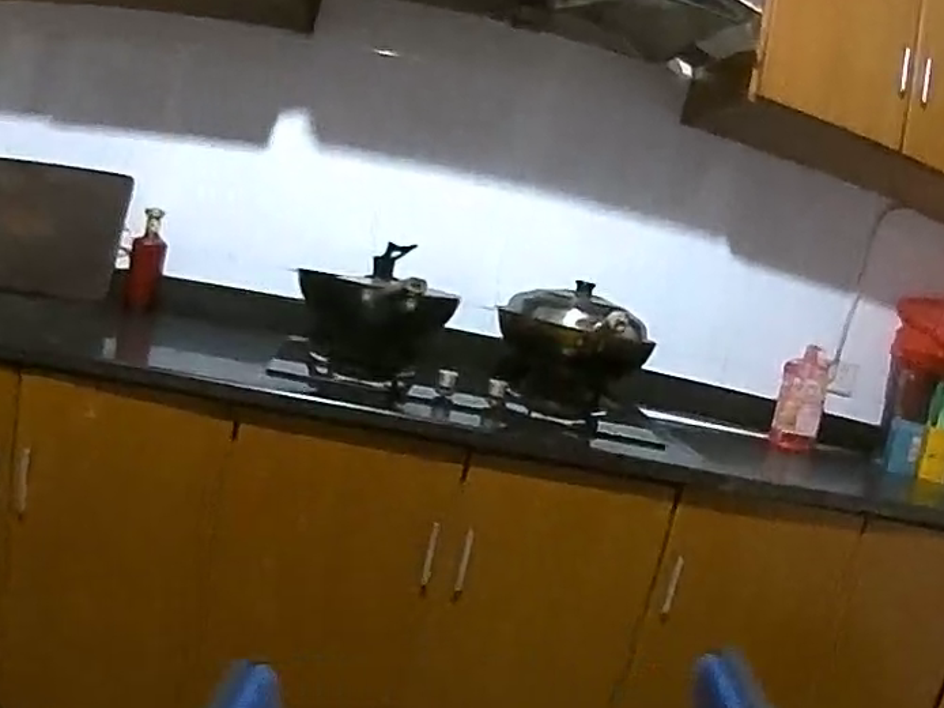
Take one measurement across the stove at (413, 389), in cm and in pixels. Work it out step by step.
True span ≈ 74.6 cm
Edges: (270, 361), (667, 440)
Apparent span = √((667 − 270)² + (440 − 361)²) = 405 px
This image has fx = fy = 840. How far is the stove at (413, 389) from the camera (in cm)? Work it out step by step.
Depth = focal length × true span ÷ apparent span = 840 × 74.6 ÷ 405 = 154.7 cm
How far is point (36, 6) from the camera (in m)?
1.542
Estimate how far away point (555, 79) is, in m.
1.782
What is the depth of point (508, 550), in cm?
139.9
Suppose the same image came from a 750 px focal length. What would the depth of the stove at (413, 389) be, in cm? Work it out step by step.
Depth = focal length × true span ÷ apparent span = 750 × 74.6 ÷ 405 = 138.1 cm
